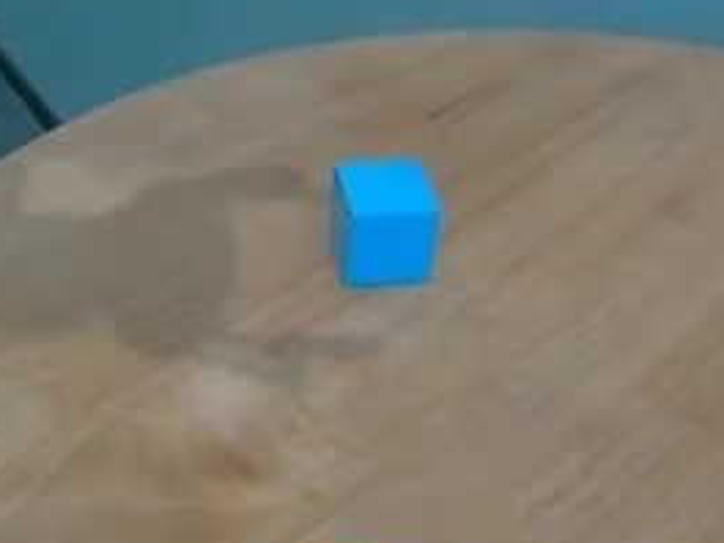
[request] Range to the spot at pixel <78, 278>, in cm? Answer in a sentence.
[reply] Measured from the camera, the spot at pixel <78, 278> is 36.1 centimeters away.
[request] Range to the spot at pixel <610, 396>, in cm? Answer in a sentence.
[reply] Measured from the camera, the spot at pixel <610, 396> is 34.2 centimeters away.
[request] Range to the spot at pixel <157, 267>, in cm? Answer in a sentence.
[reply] Measured from the camera, the spot at pixel <157, 267> is 37.0 centimeters away.
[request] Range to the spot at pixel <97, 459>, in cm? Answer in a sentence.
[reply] Measured from the camera, the spot at pixel <97, 459> is 30.0 centimeters away.
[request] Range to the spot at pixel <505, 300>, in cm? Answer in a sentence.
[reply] Measured from the camera, the spot at pixel <505, 300> is 37.5 centimeters away.
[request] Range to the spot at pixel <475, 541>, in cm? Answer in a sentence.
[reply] Measured from the camera, the spot at pixel <475, 541> is 29.1 centimeters away.
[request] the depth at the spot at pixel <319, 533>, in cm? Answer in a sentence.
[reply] Relative to the camera, the spot at pixel <319, 533> sits at a depth of 28.7 centimeters.
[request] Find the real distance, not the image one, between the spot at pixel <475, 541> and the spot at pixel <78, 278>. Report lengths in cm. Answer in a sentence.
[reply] In the real scene, the spot at pixel <475, 541> and the spot at pixel <78, 278> are separated by 16.1 centimeters, point to point.
